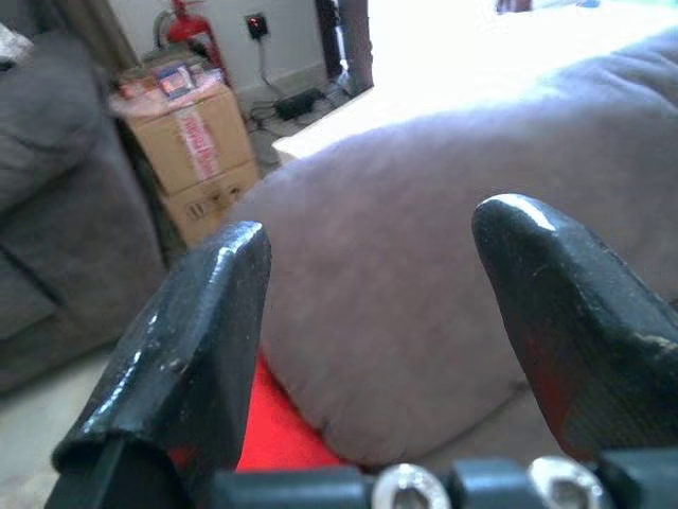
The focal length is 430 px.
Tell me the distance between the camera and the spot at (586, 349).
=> 6.1 cm
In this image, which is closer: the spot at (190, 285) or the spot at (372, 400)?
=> the spot at (190, 285)
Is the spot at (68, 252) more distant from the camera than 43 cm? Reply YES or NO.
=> YES
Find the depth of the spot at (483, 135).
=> 39.3 cm
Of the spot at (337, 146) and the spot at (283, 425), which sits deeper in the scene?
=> the spot at (337, 146)
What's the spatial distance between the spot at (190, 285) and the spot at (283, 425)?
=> 29.8 cm
